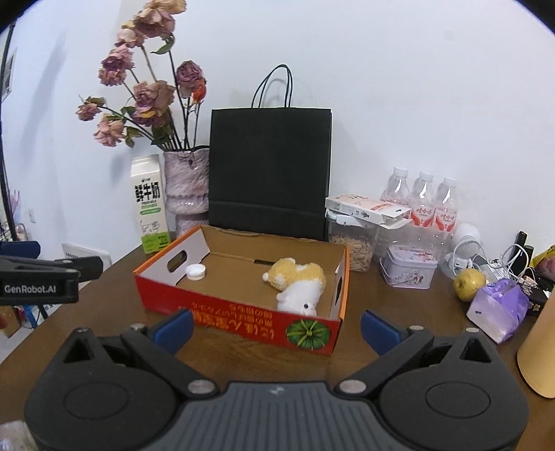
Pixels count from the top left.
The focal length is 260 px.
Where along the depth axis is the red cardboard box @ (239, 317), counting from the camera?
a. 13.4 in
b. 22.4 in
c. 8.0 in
a
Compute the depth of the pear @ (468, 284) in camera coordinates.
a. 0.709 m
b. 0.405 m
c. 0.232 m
b
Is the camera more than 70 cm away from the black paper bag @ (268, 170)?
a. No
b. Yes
a
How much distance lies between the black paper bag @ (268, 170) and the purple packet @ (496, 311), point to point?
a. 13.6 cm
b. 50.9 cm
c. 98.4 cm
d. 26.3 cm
b
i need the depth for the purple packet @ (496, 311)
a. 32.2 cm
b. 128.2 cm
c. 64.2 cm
a
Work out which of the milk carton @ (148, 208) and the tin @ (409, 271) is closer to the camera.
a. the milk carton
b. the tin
b
